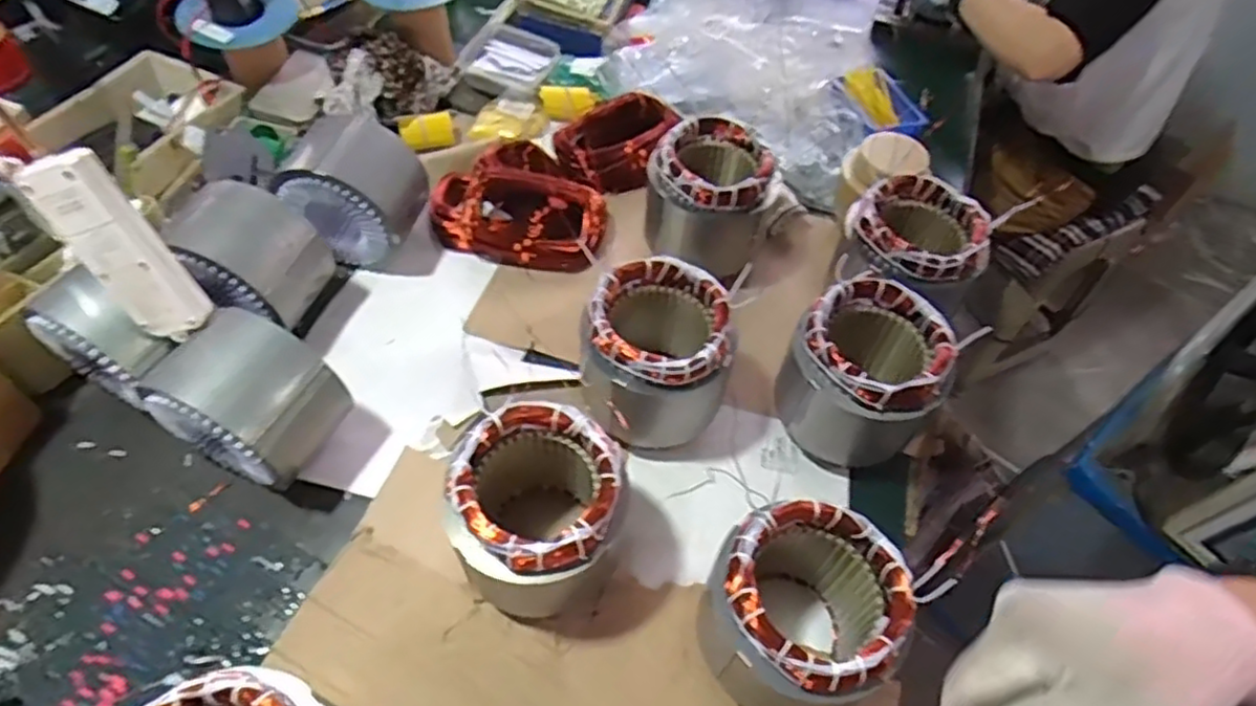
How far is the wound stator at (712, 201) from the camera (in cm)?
87.2
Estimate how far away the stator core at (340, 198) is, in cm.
86.3
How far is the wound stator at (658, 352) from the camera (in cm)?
74.2
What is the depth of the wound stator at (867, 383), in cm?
73.9
